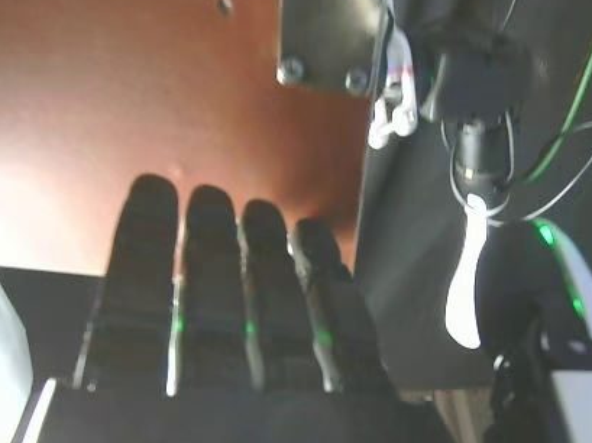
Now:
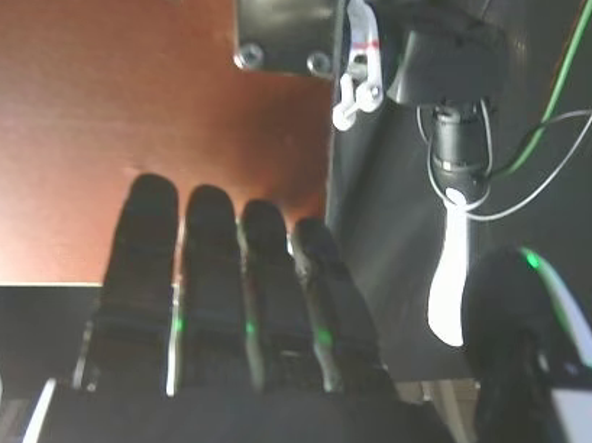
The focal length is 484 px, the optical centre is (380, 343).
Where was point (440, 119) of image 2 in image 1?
[464, 129]
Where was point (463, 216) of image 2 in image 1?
[483, 221]
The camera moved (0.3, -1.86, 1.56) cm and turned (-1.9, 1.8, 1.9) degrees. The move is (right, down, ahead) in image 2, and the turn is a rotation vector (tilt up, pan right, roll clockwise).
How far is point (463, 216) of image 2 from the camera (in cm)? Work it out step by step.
Same point in image 1: (483, 221)
Lens distortion: small
Corrected for the turn = (483, 221) rotated by (1.9, -1.8, -1.9) degrees = (464, 201)
Parallax in y = 201 - 216 = -15 px
Pixels from centre = 201 - 343 = -142 px
Depth = (focal length * move down - pixels from centre * move ahead) / parallax = (484 * (-1.86) - (-142) * 1.56) / (-15) = (-900.24 - (-221.52)) / (-15) = -678.72 / (-15) = 45.2 cm
